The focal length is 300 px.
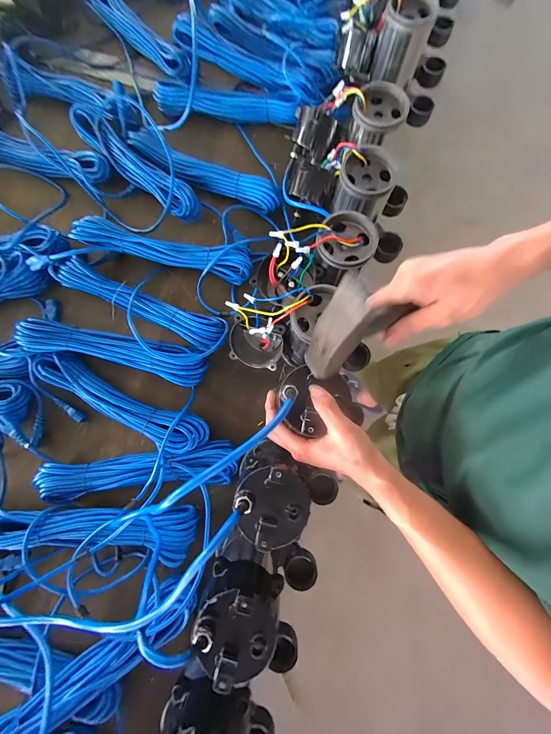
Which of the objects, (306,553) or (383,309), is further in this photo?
(306,553)

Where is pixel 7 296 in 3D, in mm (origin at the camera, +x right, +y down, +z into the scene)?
(-551, -146, 612)

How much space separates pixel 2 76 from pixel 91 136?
317 millimetres

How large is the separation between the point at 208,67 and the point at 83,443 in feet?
3.027

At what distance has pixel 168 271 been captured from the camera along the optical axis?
2.078 feet

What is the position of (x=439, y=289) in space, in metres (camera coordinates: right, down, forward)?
(0.149, -0.071, 0.271)

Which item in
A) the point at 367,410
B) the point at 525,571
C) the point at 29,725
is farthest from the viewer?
the point at 367,410

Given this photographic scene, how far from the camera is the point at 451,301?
0.264m

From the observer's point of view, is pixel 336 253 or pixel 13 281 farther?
pixel 13 281

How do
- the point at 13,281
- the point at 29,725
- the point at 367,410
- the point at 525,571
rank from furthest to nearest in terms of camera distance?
1. the point at 367,410
2. the point at 13,281
3. the point at 29,725
4. the point at 525,571

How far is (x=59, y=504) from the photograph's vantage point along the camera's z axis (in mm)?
532

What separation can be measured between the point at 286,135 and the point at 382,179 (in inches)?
14.26

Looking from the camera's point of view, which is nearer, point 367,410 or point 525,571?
point 525,571

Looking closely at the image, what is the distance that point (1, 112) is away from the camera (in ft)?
2.426

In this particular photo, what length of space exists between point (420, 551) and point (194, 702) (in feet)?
0.962

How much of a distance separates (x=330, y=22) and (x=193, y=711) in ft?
4.132

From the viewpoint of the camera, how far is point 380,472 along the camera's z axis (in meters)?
0.328

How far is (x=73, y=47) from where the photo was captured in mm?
754

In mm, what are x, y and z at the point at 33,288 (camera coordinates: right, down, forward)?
(-503, -163, 618)

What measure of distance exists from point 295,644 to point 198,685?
0.641ft

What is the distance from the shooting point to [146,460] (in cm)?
54.0

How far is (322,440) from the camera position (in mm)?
337

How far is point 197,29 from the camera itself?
2.154 ft
